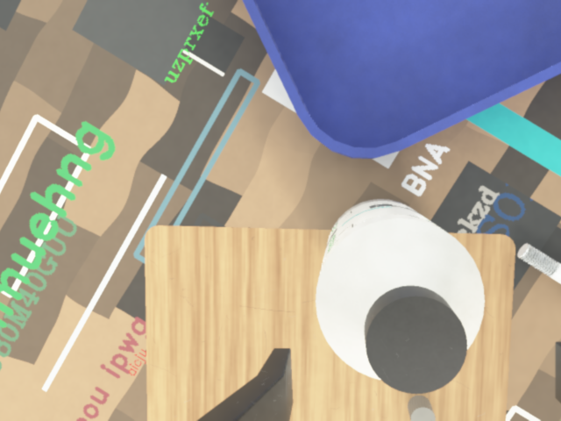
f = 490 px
Find the distance between the bottle at (402, 310) and the camera.
[A] 28 cm
[B] 14 cm
[C] 4 cm
[D] 7 cm
B
Work out how far the cap at (421, 409) is from the camera's viewpoint.
[A] 29 cm
[B] 15 cm
[C] 8 cm
[D] 4 cm
A
Distance of point (195, 236) from the lens?
[A] 16 cm
[B] 31 cm
[C] 9 cm
B
what is distance between point (377, 160) and the cap at (421, 409)
[A] 29 cm
[B] 15 cm
[C] 8 cm
B
the camera and point (8, 387) more than 20 cm apart?
[A] Yes
[B] No
A
is point (434, 254) further away than 12 cm from cam
[A] Yes
[B] No
A
Estimate the camera's range to point (39, 274).
[A] 66 cm
[B] 135 cm
[C] 33 cm
C
What depth would a depth sensor at the camera report for point (241, 216)?
[A] 60 cm
[B] 16 cm
[C] 31 cm
[D] 8 cm
C
